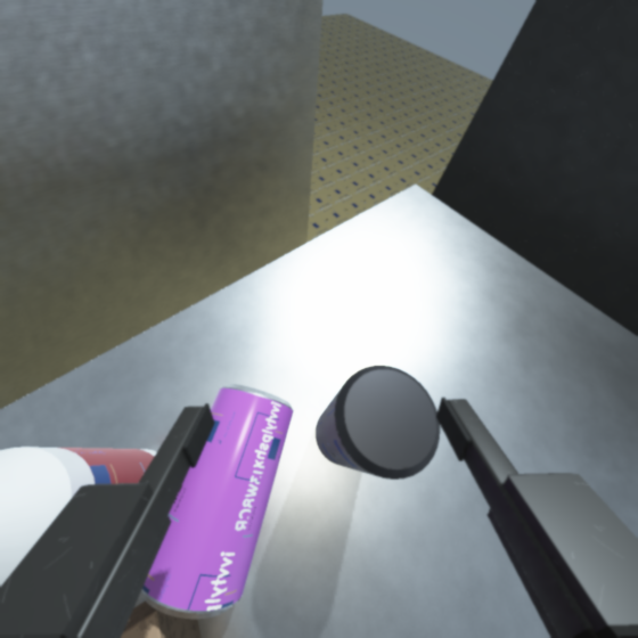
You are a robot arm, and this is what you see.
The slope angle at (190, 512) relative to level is 17°.
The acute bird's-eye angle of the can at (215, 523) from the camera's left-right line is 76°.
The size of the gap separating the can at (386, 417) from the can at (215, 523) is 2.2 centimetres.
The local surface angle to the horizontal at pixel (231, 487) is 16°.
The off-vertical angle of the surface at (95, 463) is 0°.
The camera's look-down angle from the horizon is 61°.
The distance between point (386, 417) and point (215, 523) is 12.3 centimetres.
